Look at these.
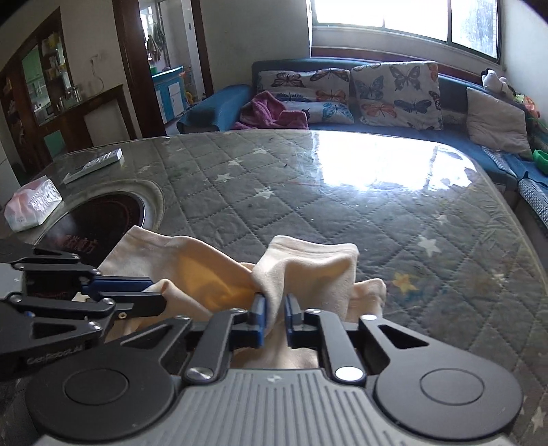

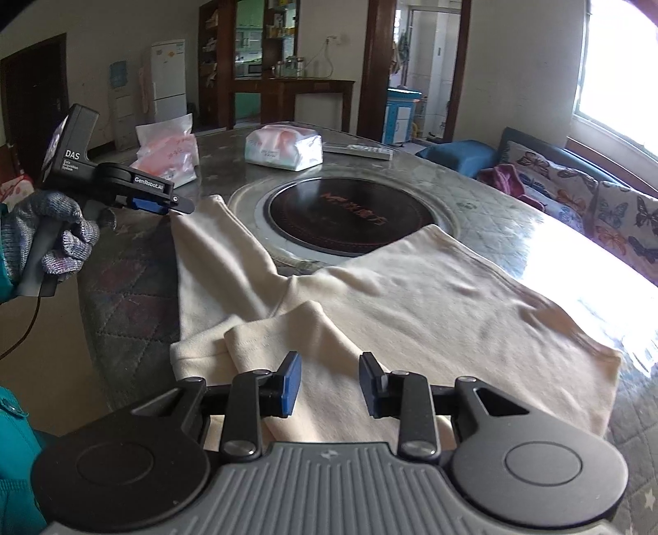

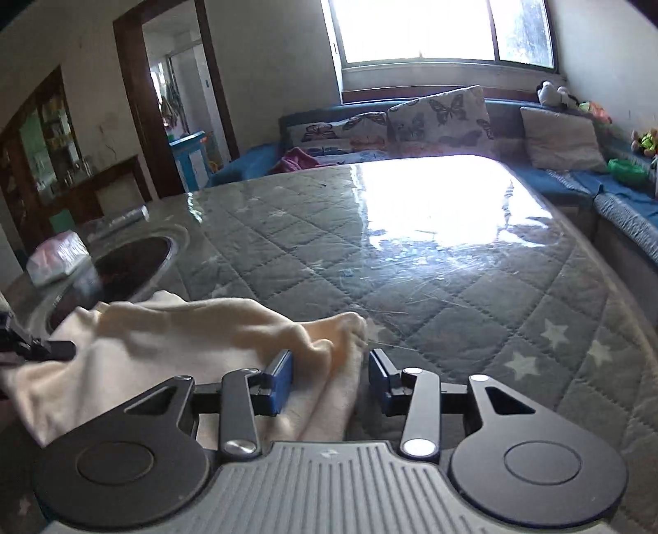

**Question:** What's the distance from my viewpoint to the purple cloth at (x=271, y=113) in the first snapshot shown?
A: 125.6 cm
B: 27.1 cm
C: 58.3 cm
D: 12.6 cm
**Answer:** A

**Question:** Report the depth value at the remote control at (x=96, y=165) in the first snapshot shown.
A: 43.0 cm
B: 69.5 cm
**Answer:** A

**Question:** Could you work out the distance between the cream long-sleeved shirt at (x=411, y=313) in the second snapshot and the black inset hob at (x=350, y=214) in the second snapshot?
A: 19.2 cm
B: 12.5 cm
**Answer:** A

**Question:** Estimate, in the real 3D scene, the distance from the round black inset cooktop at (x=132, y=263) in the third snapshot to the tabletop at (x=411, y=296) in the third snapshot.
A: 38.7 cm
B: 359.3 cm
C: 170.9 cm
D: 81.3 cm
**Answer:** A

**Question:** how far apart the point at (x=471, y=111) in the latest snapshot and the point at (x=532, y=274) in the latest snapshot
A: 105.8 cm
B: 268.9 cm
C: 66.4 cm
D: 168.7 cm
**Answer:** D

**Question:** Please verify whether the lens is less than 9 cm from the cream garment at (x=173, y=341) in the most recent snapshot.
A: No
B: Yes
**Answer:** A

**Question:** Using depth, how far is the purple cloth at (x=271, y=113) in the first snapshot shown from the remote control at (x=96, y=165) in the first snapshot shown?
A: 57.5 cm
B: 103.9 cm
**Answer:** B

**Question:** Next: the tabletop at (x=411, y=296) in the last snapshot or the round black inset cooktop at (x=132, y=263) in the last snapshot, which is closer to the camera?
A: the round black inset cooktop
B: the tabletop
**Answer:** B

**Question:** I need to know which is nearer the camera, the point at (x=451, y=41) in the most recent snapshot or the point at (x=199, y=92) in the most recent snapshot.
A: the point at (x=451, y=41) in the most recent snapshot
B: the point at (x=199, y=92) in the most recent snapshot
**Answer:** A

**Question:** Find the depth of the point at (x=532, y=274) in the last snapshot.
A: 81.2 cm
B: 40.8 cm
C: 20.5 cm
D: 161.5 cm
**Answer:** C

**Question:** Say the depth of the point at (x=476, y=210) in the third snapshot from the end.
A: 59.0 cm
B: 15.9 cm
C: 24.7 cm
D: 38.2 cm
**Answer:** C

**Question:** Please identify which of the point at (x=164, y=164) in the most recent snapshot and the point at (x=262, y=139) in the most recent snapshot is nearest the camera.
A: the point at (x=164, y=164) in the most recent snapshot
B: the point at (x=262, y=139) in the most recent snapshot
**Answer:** B

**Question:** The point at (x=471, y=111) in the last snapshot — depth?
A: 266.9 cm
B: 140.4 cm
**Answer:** B

